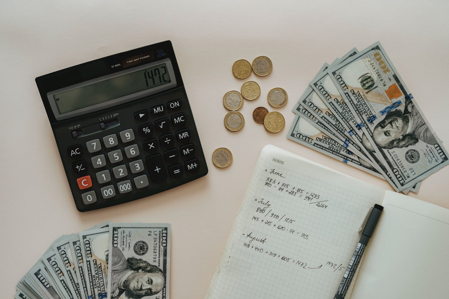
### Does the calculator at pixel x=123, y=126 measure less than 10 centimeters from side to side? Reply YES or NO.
NO.

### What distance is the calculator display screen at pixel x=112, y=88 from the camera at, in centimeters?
37 centimeters.

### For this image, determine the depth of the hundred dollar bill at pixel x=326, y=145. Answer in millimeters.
390 millimeters.

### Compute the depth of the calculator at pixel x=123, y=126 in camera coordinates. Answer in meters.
0.37 meters.

